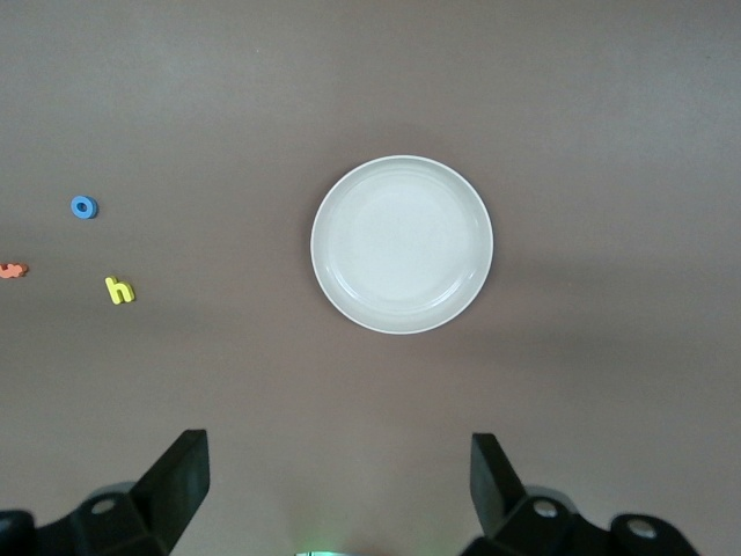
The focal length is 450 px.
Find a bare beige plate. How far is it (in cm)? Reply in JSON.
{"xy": [403, 243], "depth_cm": 50.9}
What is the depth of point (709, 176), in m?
0.484
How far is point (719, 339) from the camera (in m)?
0.534
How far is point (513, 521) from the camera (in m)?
0.102
